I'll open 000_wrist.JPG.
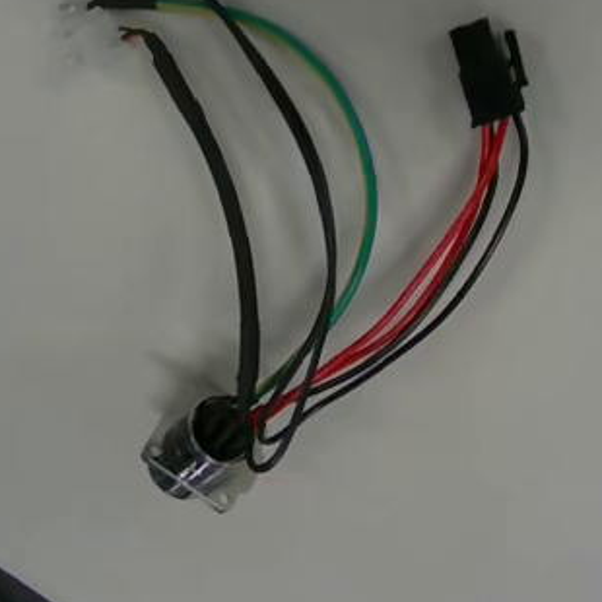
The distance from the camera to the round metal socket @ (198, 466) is 22.0 centimeters.
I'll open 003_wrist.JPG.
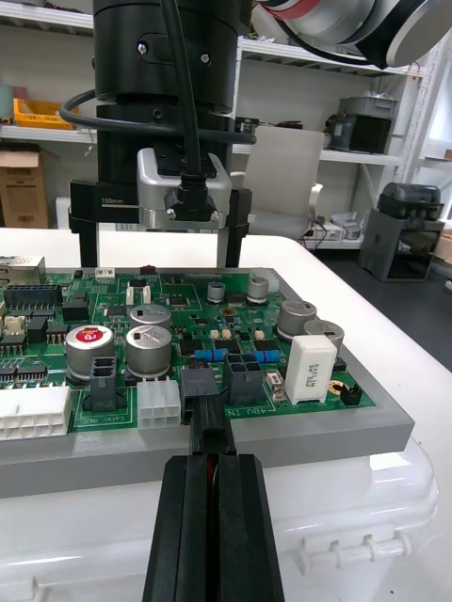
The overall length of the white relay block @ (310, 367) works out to 2.5 centimeters.
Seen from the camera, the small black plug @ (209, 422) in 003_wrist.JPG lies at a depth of 11.3 centimeters.
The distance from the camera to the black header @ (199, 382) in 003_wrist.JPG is 13.3 centimeters.
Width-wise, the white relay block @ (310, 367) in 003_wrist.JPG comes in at 1.6 centimeters.
